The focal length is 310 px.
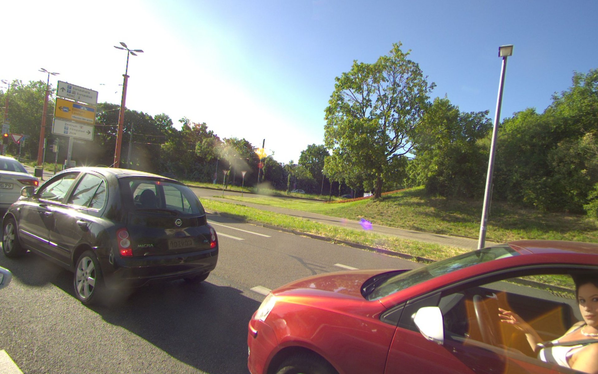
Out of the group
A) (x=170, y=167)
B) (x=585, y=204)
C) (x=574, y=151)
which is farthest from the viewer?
(x=170, y=167)

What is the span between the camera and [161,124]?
7681cm

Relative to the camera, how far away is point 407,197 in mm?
23017

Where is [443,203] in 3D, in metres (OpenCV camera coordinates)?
(9.40, 0.48, 20.16)

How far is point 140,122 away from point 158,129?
6.72 metres

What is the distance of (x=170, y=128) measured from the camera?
75.4 metres

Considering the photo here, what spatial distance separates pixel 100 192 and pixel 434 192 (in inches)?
866

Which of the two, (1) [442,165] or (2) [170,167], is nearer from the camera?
(1) [442,165]

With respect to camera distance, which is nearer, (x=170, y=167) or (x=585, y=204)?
(x=585, y=204)

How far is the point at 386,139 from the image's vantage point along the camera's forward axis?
63.8ft

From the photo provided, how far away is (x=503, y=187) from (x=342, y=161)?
983 centimetres

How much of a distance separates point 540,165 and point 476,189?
359 centimetres

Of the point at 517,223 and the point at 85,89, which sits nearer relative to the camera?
the point at 517,223

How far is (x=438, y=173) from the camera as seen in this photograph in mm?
22301

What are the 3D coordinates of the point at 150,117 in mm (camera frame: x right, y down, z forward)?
(-35077, -17564, 72143)

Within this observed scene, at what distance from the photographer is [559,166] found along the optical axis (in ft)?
56.0

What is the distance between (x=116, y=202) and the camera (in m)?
3.50

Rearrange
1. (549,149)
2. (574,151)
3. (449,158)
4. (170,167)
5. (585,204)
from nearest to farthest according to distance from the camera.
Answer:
(585,204), (574,151), (549,149), (449,158), (170,167)

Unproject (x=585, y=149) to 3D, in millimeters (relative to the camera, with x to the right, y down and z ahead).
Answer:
(15184, -2372, 16368)

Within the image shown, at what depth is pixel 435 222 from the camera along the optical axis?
57.5 feet

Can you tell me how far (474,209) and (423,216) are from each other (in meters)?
2.86

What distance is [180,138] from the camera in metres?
76.9

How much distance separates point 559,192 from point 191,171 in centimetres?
6985
